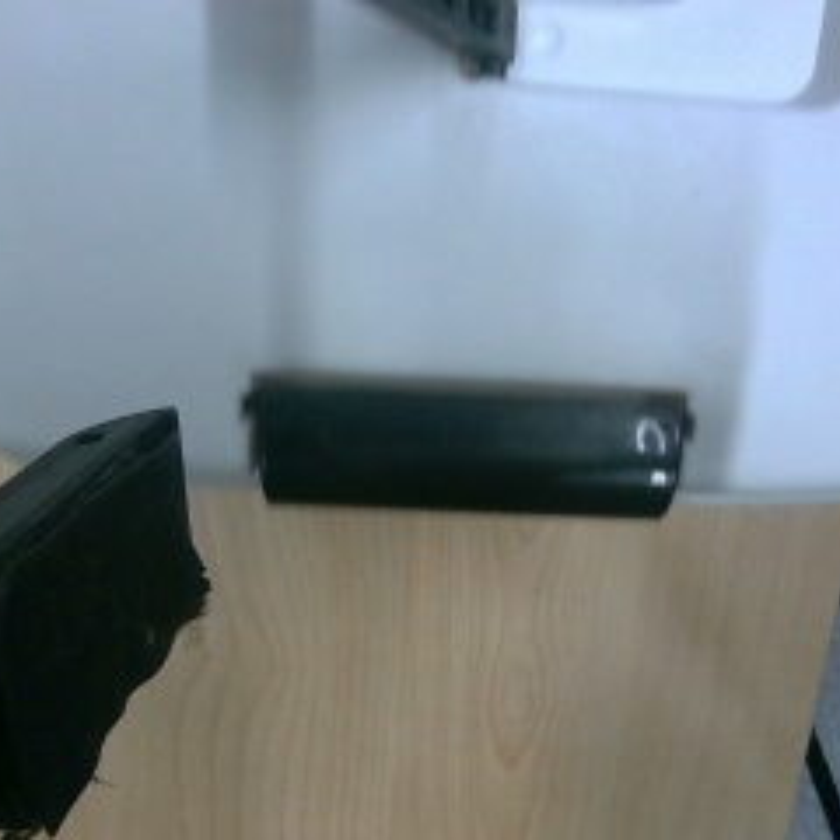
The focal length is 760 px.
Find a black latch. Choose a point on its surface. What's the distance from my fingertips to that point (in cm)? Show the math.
Where the fingertips would meet: pixel (527, 470), depth ≈ 11.4 cm
Black latch: pixel (470, 449), depth ≈ 12.0 cm
Ahead = object depth - fingertip depth = 12.0 - 11.4 = 0.6 cm
Right of the fingertips ≈ -0.8 cm
Down from the fingertips ≈ -0.3 cm
Straight-line distance = √(ahead² + right² + down²) = √(0.6² + (-0.8)² + (-0.3)²) = 1.0 cm
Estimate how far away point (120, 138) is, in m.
0.11
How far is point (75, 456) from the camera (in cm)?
8.0
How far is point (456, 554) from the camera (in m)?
0.28
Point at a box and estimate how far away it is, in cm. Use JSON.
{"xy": [421, 225], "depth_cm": 11.5}
